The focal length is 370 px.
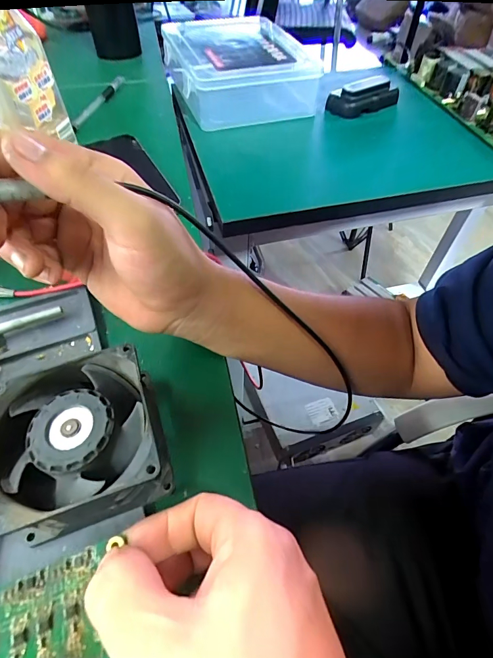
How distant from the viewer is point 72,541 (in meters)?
0.192

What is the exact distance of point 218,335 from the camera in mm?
237

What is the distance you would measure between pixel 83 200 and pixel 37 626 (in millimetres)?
171

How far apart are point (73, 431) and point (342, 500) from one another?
323 mm

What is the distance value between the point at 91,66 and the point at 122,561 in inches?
31.07

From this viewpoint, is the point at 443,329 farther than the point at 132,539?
Yes

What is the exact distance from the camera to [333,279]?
1439 millimetres

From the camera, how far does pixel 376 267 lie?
4.867 feet

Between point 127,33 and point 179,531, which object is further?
point 127,33

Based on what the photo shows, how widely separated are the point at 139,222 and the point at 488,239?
1.787m

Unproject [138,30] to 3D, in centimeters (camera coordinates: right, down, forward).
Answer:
(-18.6, -51.3, 63.9)

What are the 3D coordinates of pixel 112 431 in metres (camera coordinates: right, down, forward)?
(-0.068, 0.052, 0.188)

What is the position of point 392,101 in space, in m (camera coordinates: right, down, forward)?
(0.211, -0.329, 0.537)

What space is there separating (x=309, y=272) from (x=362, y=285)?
331 mm

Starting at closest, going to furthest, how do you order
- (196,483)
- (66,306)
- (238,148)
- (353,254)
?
(196,483), (66,306), (238,148), (353,254)

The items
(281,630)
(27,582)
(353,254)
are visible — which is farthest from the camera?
(353,254)

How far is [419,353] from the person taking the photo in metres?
0.319

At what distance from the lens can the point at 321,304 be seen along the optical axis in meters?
0.288

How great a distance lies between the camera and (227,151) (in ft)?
1.581

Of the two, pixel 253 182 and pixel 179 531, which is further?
pixel 253 182

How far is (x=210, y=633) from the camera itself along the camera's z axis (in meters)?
0.103

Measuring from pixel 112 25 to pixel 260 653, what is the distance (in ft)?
2.834

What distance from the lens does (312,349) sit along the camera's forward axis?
0.273m
